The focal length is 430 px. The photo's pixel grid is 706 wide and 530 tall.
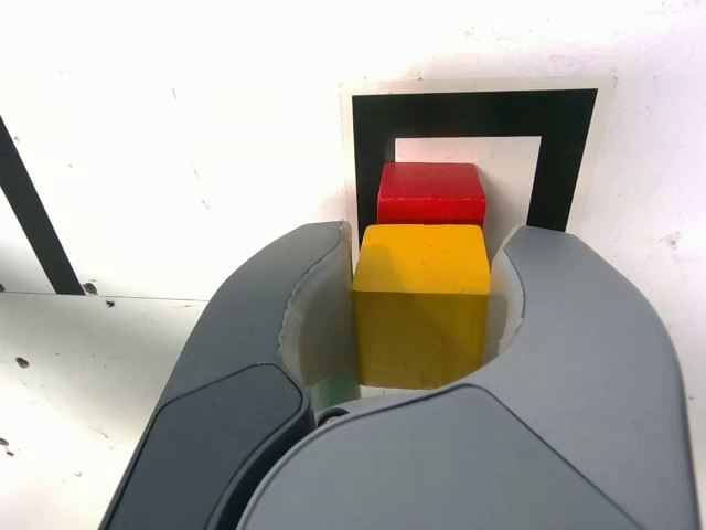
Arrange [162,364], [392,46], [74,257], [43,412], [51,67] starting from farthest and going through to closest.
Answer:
1. [43,412]
2. [162,364]
3. [74,257]
4. [51,67]
5. [392,46]

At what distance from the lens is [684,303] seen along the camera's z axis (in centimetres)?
21.3

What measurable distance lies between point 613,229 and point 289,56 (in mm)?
164

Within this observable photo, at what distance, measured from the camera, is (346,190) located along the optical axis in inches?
8.01

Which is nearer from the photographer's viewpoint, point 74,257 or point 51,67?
point 51,67

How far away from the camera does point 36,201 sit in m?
0.229

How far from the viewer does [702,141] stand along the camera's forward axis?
0.174m

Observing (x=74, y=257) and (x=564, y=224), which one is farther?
(x=74, y=257)

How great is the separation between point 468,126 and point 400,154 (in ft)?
0.100

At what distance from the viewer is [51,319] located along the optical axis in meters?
0.276

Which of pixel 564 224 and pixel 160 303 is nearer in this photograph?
pixel 564 224

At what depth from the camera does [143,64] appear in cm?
18.5

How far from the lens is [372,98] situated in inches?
7.11

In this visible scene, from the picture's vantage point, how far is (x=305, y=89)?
18.2 centimetres

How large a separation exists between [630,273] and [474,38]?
5.29 inches

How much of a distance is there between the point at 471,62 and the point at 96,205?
19.7 centimetres

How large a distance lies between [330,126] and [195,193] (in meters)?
0.077

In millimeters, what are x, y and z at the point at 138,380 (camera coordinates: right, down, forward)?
(-146, 79, 296)

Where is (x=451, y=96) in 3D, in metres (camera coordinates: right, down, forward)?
(0.042, -0.069, 0.176)

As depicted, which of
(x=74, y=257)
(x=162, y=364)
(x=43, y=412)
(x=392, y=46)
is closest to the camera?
(x=392, y=46)

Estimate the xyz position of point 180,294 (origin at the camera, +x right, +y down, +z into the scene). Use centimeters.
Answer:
(-9.9, 1.7, 25.1)

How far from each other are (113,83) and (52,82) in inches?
1.17

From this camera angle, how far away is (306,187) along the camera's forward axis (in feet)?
0.673
